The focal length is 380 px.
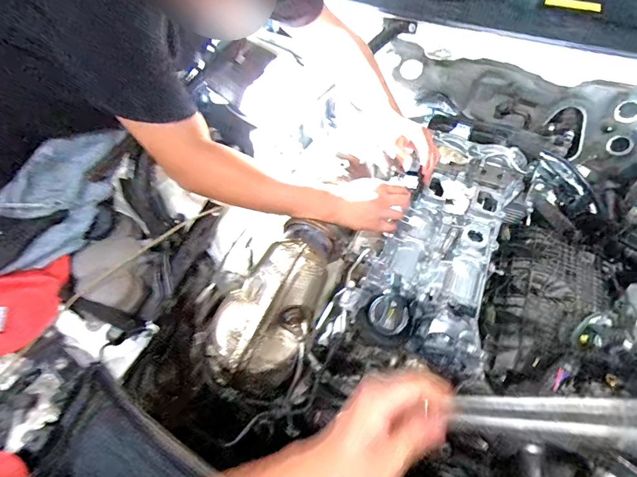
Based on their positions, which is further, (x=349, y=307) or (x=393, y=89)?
(x=393, y=89)

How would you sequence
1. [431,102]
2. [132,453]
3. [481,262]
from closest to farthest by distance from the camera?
[132,453], [481,262], [431,102]

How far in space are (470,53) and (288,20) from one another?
43.5 centimetres

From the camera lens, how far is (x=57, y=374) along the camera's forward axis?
58.9cm

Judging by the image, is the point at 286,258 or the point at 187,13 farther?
the point at 187,13

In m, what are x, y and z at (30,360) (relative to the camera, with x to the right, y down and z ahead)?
(-0.466, 0.198, 0.615)

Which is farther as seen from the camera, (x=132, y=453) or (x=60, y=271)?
(x=60, y=271)

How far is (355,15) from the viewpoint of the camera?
930 millimetres

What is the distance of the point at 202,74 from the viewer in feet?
2.73

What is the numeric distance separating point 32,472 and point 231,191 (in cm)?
54.7

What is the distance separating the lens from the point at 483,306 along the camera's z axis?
25.91 inches

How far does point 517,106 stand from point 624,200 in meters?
0.32

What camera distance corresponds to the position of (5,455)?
0.53 meters

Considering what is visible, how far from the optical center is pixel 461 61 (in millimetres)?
891

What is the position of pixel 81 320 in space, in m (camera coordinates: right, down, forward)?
(-0.393, 0.137, 0.632)

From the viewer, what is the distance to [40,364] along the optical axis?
60.5 cm

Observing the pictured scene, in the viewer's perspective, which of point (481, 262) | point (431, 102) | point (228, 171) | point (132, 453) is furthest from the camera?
point (431, 102)

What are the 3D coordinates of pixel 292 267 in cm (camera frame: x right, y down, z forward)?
(-4.3, 4.9, 62.5)

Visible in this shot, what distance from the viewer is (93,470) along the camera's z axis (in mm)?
517

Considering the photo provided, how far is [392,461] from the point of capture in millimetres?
279

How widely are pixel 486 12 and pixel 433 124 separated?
1.422 feet

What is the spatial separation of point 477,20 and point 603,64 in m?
0.33

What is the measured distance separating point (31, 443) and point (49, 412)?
4.5 cm
